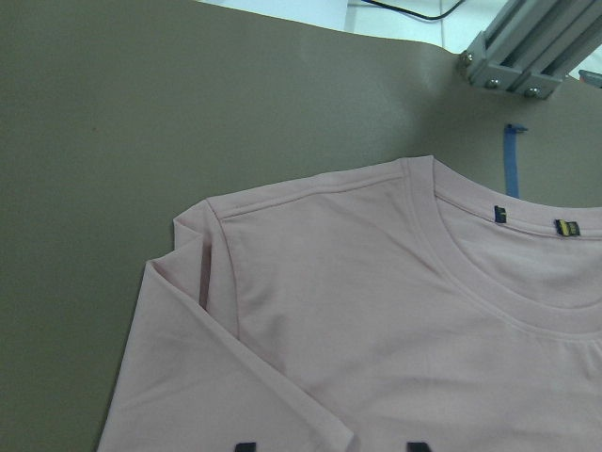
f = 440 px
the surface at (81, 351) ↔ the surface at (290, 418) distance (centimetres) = 11.3
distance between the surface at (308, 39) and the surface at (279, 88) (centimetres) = 5.0
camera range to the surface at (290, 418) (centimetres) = 22.9
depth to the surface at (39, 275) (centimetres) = 23.2
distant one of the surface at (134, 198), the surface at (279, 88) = surface at (279, 88)
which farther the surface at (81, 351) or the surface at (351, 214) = surface at (351, 214)
